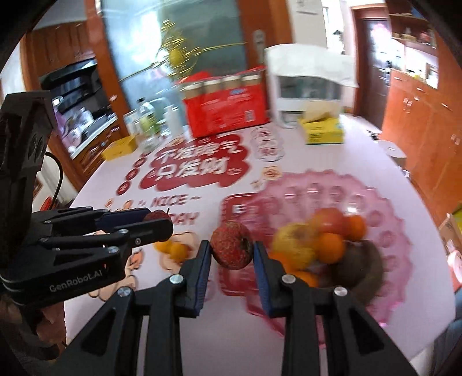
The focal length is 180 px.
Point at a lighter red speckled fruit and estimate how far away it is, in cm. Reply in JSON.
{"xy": [231, 246], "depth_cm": 11.2}
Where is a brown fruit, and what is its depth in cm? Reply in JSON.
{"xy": [359, 265], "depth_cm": 17.5}
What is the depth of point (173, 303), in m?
0.064
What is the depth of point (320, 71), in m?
0.378
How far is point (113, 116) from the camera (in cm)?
154.2
